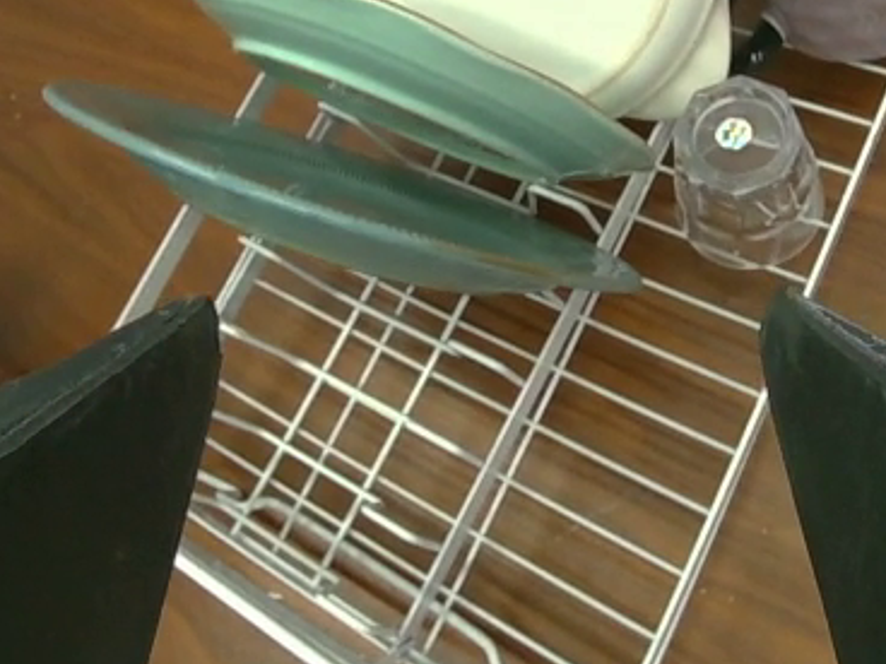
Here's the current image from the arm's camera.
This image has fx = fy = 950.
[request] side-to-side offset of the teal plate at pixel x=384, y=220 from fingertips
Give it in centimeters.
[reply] left 2.9
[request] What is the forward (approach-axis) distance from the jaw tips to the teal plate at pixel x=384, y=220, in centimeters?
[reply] 8.0
